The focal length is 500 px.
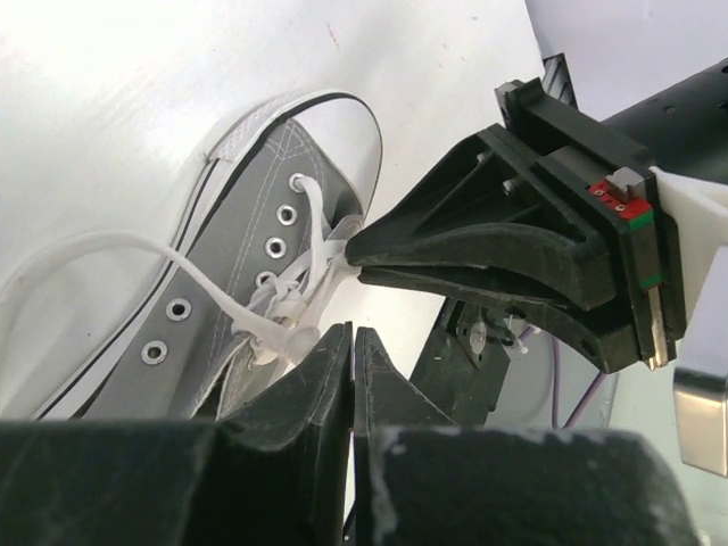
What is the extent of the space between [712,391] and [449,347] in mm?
319

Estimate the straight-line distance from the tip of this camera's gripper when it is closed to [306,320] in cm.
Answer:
7.3

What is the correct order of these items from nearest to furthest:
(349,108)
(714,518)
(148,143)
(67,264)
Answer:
(67,264), (148,143), (349,108), (714,518)

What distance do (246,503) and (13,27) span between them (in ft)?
0.666

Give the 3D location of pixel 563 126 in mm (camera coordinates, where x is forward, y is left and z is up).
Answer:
(169, -69, 50)

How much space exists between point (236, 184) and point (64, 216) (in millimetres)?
75

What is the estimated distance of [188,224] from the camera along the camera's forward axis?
22.6 cm

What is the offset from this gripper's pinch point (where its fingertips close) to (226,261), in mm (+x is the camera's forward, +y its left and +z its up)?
(80, 61, 24)

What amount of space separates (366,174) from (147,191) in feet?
0.494

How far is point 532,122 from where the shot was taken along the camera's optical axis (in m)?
0.186

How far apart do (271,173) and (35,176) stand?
10.0cm

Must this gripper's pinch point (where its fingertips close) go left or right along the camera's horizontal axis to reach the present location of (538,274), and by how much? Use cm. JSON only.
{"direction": "right", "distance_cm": 5.9}

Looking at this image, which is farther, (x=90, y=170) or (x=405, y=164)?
(x=405, y=164)

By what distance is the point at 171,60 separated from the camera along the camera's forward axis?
220mm

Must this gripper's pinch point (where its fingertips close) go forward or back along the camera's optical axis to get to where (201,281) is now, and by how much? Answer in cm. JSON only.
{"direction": "forward", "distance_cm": 5.1}

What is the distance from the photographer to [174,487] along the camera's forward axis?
0.103 ft

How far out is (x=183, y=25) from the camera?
224 millimetres

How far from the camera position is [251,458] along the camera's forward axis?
42mm

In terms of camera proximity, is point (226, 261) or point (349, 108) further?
point (349, 108)

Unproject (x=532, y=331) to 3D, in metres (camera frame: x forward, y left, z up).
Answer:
(0.537, -0.185, -0.064)

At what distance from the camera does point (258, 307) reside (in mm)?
226

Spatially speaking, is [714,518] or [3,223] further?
[714,518]

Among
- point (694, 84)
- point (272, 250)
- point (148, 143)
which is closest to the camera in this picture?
point (694, 84)

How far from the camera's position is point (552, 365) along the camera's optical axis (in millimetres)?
616

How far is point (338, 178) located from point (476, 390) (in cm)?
25.5

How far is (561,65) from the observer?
0.602 meters

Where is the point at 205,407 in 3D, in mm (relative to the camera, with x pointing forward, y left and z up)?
(219, 70, -60)
